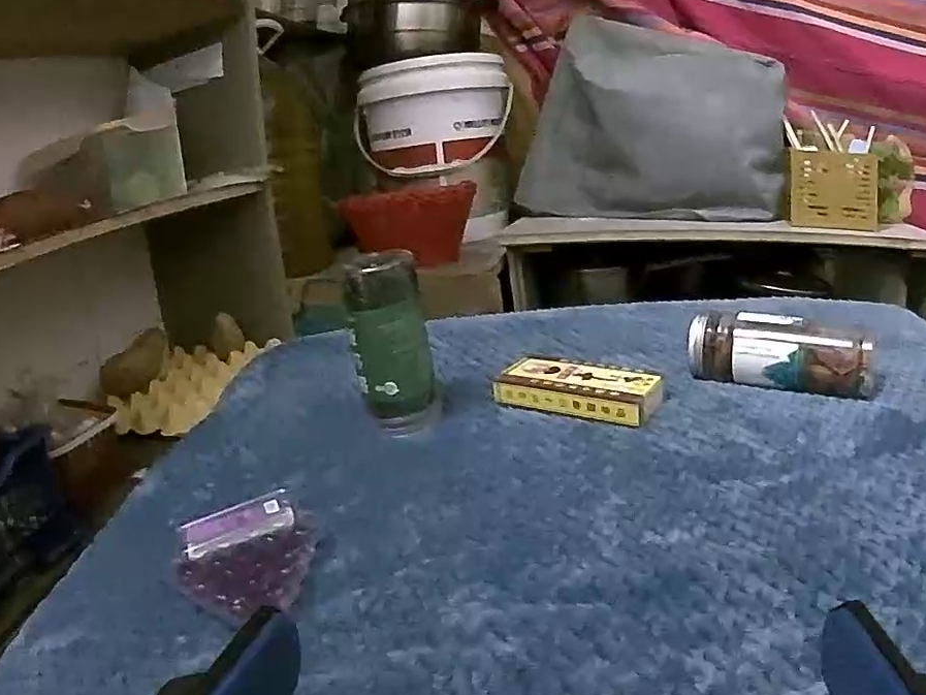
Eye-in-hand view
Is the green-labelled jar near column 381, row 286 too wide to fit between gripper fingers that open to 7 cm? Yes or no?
no
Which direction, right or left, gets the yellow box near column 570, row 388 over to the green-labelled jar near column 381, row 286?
left
